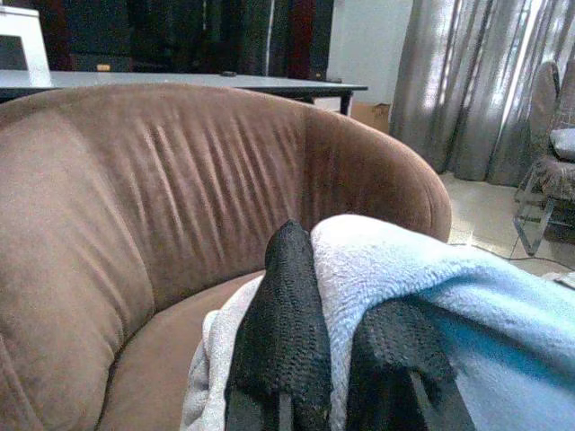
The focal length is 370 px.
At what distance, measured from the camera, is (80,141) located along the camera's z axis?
1.719 feet

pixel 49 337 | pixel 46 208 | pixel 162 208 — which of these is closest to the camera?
pixel 49 337

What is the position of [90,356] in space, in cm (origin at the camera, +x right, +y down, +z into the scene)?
(-22.3, 15.7, 41.3)

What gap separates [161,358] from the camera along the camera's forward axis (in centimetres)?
51.8

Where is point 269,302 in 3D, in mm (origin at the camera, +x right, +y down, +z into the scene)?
(-3, 15, 65)

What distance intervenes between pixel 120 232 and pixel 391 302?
0.541 m

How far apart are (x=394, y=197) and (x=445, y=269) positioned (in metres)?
0.682

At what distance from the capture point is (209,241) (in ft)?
2.194

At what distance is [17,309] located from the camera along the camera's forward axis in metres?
0.334

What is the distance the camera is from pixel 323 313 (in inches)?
2.56

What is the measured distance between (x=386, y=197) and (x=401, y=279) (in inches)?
27.15

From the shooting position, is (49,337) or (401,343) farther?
(49,337)

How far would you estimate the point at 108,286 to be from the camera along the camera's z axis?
49.0 cm

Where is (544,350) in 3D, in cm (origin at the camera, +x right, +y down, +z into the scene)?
(4.7, 2.4, 6.7)

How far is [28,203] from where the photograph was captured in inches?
15.86

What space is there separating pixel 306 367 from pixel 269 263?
0.097 feet

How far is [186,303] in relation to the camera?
64.7 centimetres

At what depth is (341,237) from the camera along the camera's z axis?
0.257 feet

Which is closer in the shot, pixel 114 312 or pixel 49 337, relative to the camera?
pixel 49 337

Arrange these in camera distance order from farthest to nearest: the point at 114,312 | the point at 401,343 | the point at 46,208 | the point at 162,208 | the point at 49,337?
the point at 162,208, the point at 114,312, the point at 46,208, the point at 49,337, the point at 401,343

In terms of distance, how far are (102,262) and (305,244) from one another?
48.0 centimetres

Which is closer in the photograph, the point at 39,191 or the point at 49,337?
the point at 49,337

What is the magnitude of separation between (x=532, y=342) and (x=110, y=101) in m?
0.659
